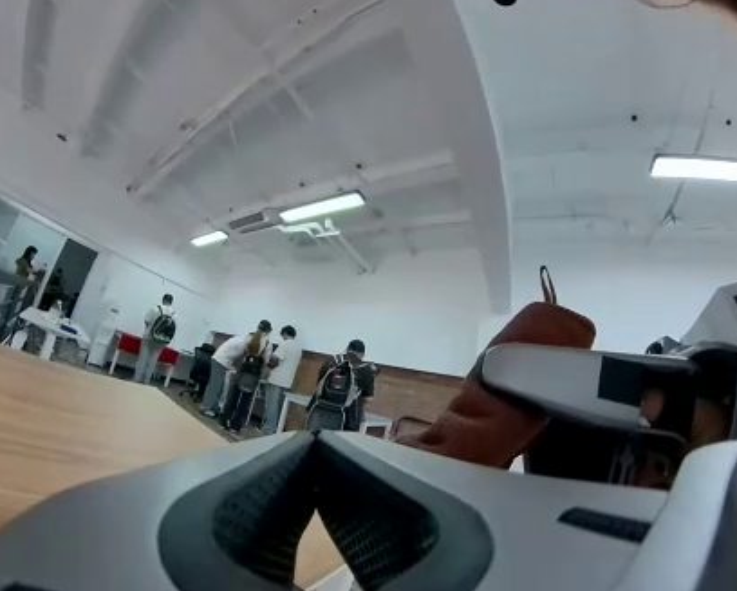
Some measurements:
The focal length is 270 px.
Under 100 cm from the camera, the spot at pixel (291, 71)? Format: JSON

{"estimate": false}

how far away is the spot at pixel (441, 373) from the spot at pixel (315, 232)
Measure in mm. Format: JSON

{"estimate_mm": 2490}

